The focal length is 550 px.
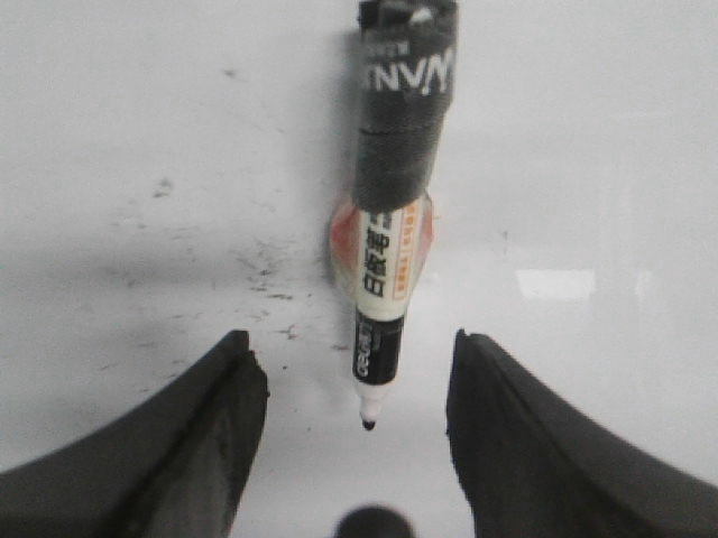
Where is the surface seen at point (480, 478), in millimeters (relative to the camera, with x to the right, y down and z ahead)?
(23, 44, 103)

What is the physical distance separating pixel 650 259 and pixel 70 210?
17.7 cm

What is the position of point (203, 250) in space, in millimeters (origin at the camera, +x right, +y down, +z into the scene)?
(-49, 2, 172)

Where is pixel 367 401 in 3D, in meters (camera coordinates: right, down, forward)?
(0.002, 0.051, 0.180)

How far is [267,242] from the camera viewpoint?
0.170 meters

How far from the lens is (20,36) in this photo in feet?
0.437

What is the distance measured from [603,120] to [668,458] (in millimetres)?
167

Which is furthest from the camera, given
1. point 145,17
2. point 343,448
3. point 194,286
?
point 343,448

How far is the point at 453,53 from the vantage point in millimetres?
113

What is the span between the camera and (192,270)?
177mm

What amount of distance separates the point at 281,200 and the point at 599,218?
0.094 metres

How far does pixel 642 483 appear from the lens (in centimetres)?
6.8

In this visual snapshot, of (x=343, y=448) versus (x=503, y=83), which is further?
(x=343, y=448)

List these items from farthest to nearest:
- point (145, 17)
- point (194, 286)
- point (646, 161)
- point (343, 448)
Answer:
point (343, 448) > point (194, 286) > point (646, 161) > point (145, 17)

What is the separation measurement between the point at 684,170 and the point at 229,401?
13.5 centimetres

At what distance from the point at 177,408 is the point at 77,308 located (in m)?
0.121

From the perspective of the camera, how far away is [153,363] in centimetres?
20.3

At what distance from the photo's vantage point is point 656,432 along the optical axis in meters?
0.224

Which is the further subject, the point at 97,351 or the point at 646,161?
the point at 97,351

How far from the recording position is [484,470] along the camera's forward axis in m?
0.102

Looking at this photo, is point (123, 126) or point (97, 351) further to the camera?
point (97, 351)

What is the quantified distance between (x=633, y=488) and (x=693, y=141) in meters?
0.115

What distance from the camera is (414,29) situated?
10.8 centimetres
